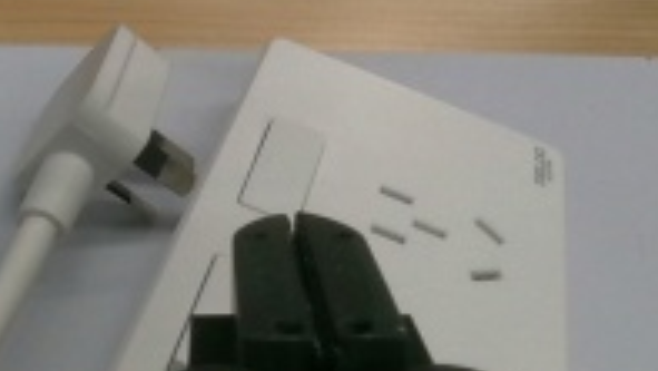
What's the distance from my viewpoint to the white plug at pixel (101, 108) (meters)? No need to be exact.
0.15 m
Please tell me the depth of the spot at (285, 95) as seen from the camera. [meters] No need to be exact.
0.18 m
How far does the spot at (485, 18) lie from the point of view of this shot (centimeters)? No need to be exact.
35 cm
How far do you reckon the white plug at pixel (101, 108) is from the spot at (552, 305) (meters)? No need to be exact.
0.11 m
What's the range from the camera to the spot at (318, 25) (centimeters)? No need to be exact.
30 cm
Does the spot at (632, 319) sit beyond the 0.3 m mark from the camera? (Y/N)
N
